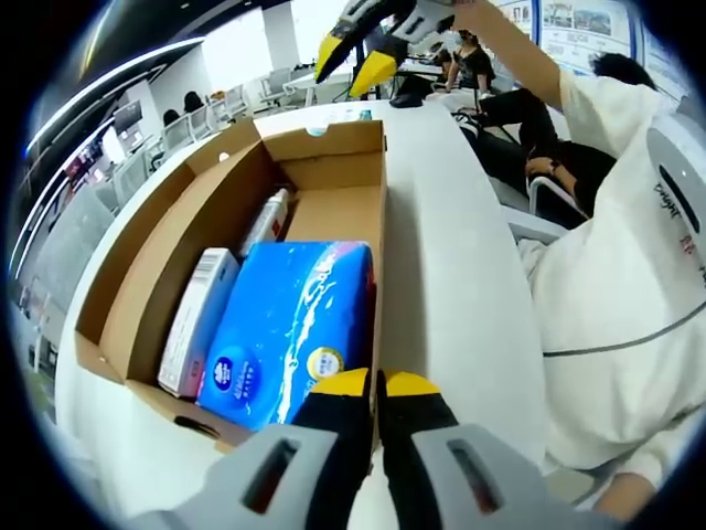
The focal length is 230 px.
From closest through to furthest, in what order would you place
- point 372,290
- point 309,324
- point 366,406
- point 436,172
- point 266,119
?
point 366,406 < point 309,324 < point 372,290 < point 436,172 < point 266,119

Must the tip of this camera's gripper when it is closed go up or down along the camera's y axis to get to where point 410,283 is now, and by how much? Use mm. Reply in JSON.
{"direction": "up", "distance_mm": 39}

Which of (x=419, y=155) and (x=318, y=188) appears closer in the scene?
(x=318, y=188)

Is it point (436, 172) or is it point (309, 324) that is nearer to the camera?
point (309, 324)

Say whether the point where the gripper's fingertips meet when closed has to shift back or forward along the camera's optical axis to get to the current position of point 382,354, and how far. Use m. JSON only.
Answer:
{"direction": "forward", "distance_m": 0.044}

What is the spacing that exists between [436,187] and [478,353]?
0.712 ft

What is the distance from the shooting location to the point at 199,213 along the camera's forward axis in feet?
0.503

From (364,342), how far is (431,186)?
236 mm

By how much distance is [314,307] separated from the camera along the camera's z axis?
5.14 inches

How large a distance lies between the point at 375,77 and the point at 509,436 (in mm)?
294

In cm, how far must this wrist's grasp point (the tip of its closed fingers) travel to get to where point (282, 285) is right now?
6.8

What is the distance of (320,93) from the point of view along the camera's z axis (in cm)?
189.8

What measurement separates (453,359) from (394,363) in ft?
0.152

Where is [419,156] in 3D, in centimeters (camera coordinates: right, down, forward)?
(8.7, -18.7, 34.2)

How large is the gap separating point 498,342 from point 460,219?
145 millimetres

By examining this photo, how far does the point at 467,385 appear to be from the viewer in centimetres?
14.6

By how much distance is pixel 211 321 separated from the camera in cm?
13.6

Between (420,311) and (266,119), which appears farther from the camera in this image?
(266,119)

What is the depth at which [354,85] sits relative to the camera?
0.479 feet

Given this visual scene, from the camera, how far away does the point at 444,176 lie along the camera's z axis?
0.303 m

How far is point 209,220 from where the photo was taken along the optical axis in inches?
6.54

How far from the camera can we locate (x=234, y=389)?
0.336 feet

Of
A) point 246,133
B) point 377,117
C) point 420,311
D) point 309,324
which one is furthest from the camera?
point 377,117

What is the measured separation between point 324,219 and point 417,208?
0.109m

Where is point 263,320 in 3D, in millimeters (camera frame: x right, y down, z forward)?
(-62, 30, 128)

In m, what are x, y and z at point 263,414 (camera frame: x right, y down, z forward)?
(-0.054, 0.075, 0.095)

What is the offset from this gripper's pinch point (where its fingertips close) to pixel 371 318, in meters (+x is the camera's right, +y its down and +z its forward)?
(0.005, -0.019, 0.024)
